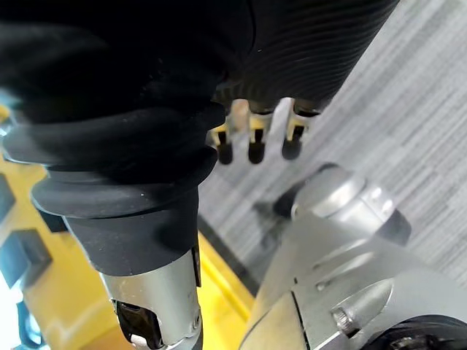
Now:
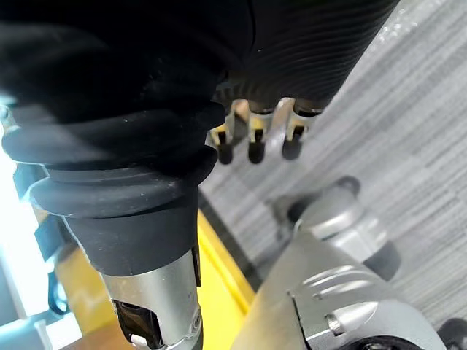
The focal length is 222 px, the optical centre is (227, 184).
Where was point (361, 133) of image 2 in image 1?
[337, 119]
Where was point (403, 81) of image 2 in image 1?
[371, 66]
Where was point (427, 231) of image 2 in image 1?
[411, 208]
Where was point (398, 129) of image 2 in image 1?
[371, 112]
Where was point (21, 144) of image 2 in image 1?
on the gripper
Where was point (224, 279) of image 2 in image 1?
[216, 282]
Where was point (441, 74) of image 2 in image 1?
[404, 57]
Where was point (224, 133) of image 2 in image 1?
on the gripper
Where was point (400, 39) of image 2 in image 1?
hidden
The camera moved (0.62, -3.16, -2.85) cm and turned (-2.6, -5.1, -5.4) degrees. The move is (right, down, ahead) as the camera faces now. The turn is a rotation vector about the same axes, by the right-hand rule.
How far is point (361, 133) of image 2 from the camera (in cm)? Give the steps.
Same point in image 1: (337, 119)
Lens distortion: small
Corrected for the turn = (337, 119) rotated by (2.6, 5.1, 5.4) degrees = (371, 117)
Disparity in y = 117 - 133 = -16 px
Pixels from centre = 117 - 184 = -67 px
Depth = (focal length * move down - pixels from centre * move ahead) / disparity = (222 * (-3.16) - (-67) * (-2.85)) / (-16) = (-701.52 - 190.95) / (-16) = -892.47 / (-16) = 55.8 cm
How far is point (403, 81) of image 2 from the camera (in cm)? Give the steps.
Same point in image 1: (371, 66)
Lens distortion: small
Corrected for the turn = (371, 66) rotated by (2.6, 5.1, 5.4) degrees = (417, 61)
Disparity in y = 61 - 81 = -20 px
Pixels from centre = 61 - 184 = -123 px
Depth = (focal length * move down - pixels from centre * move ahead) / disparity = (222 * (-3.16) - (-123) * (-2.85)) / (-20) = (-701.52 - 350.55) / (-20) = -1052.07 / (-20) = 52.6 cm
